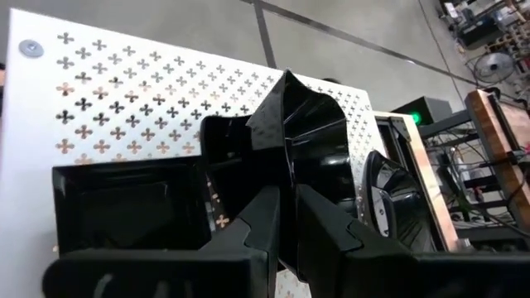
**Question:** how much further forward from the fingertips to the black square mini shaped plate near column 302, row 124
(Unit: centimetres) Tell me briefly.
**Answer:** Close to 2.5 cm.

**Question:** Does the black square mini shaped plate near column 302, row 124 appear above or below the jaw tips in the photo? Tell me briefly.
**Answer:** In the photo, the black square mini shaped plate near column 302, row 124 is above the jaw tips.

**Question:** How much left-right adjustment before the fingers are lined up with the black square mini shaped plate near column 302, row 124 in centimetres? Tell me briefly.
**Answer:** Roughly 0.6 cm right.

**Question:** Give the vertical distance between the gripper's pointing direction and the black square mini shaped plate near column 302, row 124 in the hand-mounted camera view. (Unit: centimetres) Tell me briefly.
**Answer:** Move 2.5 cm up.

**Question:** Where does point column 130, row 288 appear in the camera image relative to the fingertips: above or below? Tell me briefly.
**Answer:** In the camera image, point column 130, row 288 is below the fingertips.

